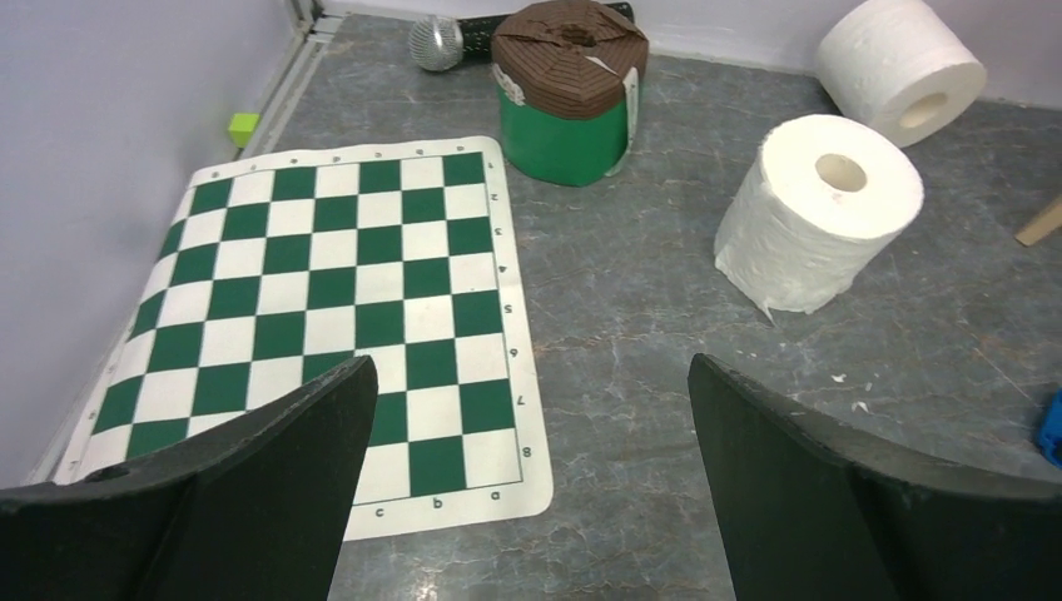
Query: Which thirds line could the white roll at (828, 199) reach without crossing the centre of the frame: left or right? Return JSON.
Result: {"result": "right"}
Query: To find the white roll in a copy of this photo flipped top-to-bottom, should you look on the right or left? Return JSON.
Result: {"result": "right"}
